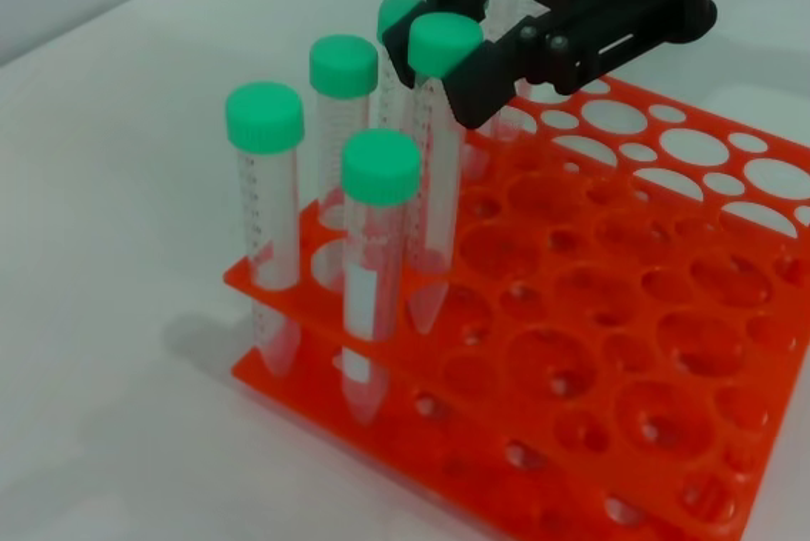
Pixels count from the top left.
| point-to-point distance the cap @ 264,113–the test tube rack @ 591,401 | 12 centimeters |
| the cap @ 264,113 - width | 2 centimeters |
| the cap @ 264,113 observed depth | 23 centimeters |
